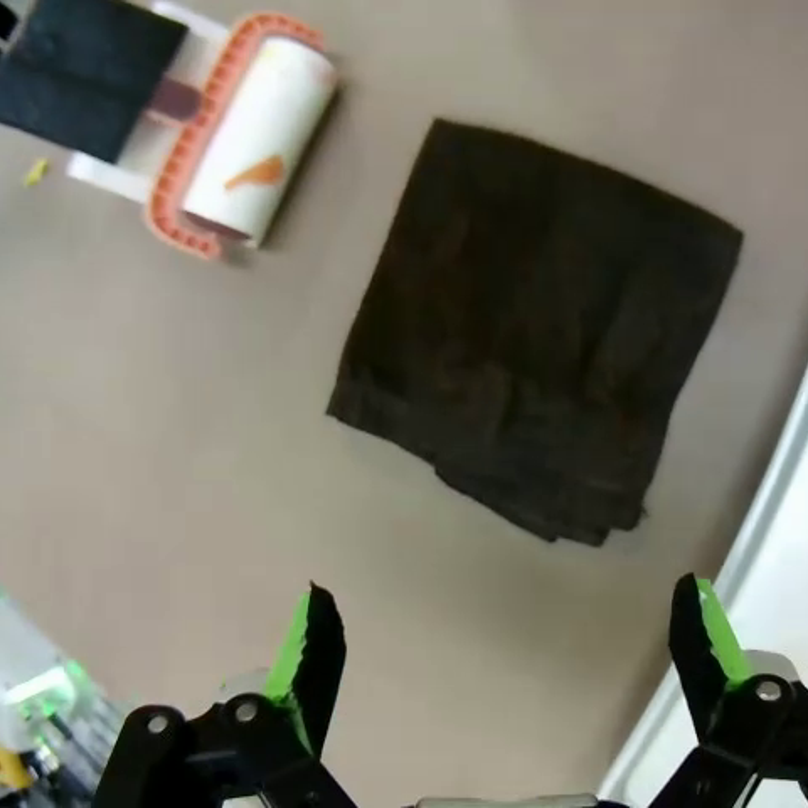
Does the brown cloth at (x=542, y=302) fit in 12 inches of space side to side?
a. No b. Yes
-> b
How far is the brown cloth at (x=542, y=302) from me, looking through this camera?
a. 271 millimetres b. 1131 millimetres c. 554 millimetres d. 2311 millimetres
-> a
